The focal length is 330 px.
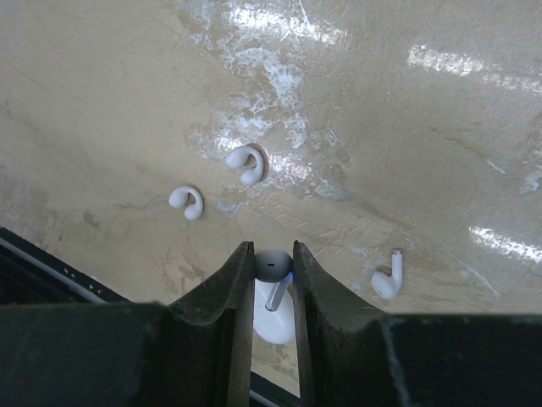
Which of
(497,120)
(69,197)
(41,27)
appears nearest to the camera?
(497,120)

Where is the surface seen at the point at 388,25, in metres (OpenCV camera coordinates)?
(0.060, -0.098, 0.178)

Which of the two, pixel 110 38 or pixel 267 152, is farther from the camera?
pixel 110 38

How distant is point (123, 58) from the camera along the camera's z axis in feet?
0.837

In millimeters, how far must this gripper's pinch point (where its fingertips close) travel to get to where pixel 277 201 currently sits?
89

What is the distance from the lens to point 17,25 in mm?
292

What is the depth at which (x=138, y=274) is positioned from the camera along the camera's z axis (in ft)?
1.047

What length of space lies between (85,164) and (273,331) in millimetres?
229

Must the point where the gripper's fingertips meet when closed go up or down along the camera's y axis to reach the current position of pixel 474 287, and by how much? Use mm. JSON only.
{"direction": "down", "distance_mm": 30}

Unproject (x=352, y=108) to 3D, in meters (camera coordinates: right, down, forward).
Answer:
(0.045, -0.059, 0.197)

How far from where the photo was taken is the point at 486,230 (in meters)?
0.186

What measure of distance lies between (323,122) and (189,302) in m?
0.155

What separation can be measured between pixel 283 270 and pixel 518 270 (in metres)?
0.142

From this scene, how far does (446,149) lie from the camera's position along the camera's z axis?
0.183 m

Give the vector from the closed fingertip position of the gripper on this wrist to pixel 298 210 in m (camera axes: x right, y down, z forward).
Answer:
(0.016, -0.016, 0.081)

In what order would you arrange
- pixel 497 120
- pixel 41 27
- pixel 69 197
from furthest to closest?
pixel 69 197 → pixel 41 27 → pixel 497 120

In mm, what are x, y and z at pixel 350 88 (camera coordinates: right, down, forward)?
(42, -70, 195)

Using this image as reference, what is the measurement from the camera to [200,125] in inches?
9.58

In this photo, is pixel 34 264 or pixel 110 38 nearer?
pixel 110 38

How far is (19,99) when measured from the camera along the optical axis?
32.0 centimetres

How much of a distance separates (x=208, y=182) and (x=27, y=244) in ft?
0.931

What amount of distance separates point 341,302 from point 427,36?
0.158m

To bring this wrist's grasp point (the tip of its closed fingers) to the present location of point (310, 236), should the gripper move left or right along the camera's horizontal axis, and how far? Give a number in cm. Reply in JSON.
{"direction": "right", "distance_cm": 2.4}

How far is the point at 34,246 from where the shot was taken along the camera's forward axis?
0.383 metres

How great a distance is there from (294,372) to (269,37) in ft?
0.828

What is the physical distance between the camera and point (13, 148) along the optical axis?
34.6 cm

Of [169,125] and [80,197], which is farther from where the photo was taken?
[80,197]
